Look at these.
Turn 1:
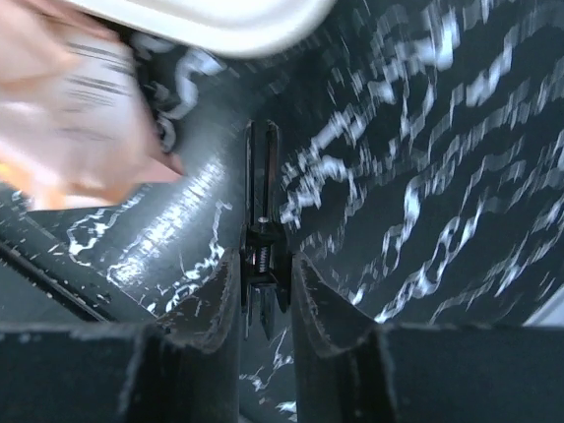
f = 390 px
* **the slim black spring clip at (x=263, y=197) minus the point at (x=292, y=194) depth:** -17.7 centimetres.
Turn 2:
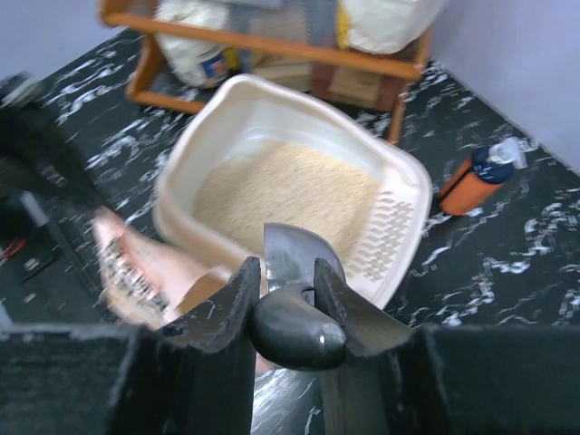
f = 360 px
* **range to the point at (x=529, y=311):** 52.6 centimetres.
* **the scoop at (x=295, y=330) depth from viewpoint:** 8.5 centimetres.
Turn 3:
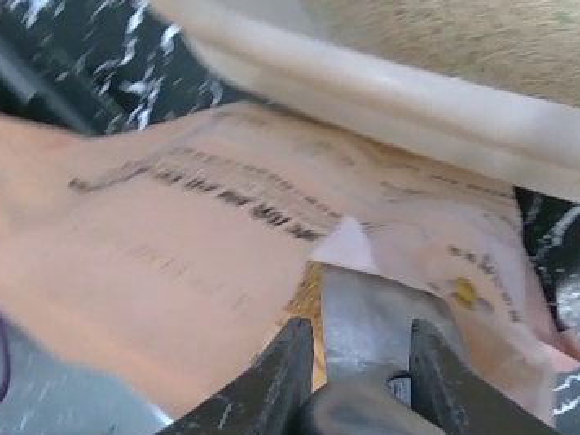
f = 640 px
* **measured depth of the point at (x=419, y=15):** 35.7 centimetres.
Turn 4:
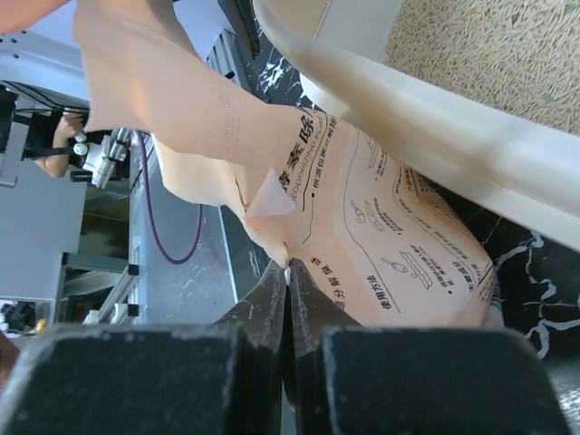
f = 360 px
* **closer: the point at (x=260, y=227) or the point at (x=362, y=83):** The point at (x=260, y=227).
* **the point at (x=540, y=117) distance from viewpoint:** 23.4 centimetres.
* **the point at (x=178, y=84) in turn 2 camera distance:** 68.5 centimetres.
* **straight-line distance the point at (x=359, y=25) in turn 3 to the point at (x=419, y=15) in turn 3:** 4.1 centimetres.
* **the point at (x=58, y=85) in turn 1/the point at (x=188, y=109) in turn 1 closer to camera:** The point at (x=58, y=85) in turn 1.
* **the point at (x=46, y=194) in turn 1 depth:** 20.9 centimetres.
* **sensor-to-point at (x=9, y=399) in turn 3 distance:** 61.4 centimetres.
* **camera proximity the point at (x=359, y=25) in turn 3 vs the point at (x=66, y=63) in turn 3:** The point at (x=359, y=25) in turn 3.
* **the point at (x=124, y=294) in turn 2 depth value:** 38.5 centimetres.
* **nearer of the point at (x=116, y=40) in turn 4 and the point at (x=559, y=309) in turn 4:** The point at (x=116, y=40) in turn 4.
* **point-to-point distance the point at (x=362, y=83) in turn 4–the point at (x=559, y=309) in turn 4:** 18.1 centimetres.
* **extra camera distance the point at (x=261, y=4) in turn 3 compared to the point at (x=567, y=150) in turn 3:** 16.6 centimetres.
